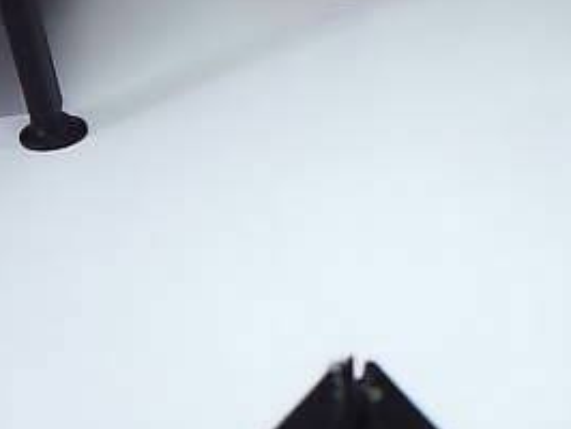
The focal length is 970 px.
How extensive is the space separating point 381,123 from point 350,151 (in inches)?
1.03

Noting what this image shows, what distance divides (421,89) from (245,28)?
12.1 cm

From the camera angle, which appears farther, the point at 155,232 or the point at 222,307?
the point at 155,232

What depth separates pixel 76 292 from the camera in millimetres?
342

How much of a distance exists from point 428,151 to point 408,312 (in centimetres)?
10.4

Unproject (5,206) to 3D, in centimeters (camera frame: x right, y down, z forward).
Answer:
(-11.0, -0.3, 39.3)

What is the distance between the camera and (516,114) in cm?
41.7

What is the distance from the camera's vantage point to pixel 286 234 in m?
0.359

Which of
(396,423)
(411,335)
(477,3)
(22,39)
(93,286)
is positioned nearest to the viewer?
(396,423)

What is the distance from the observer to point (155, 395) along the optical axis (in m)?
0.296

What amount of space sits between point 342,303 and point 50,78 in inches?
6.88

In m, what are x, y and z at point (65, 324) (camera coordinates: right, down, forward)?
(-0.072, 0.036, 0.328)

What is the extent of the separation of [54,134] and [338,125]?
123mm

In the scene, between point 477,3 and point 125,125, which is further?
point 477,3

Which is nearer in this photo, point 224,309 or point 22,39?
point 224,309

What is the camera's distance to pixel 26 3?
389 mm

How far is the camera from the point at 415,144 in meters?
0.404

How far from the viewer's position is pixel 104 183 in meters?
0.402

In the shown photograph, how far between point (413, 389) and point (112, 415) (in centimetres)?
8.8

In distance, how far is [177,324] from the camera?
1.057 ft

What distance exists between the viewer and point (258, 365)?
0.301 metres

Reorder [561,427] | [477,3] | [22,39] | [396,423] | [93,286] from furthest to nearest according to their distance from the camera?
[477,3], [22,39], [93,286], [561,427], [396,423]

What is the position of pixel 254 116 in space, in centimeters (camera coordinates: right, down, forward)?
(-1.4, -4.4, 43.7)
